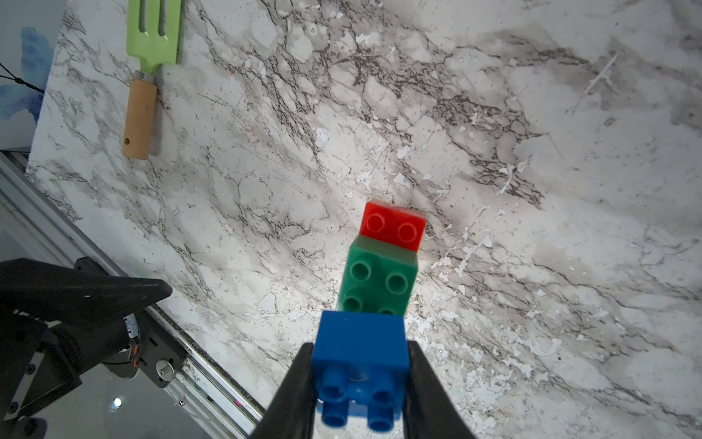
Q: Give the 3D distance separating the point at 599,367 and the point at 614,55. A rough figure will do. Answer in a sentence.
A: The direct distance between the point at 599,367 and the point at 614,55 works out to 240 millimetres.
Q: Which is the more distant of the point at 599,367 and the point at 614,55? Answer in a sentence.
A: Between the point at 599,367 and the point at 614,55, the object deeper in the scene is the point at 599,367.
Q: What is the distance between the camera and the point at 139,97? A rough figure will do. Answer in a sentence.
A: The estimated depth of the point at 139,97 from the camera is 267 millimetres.
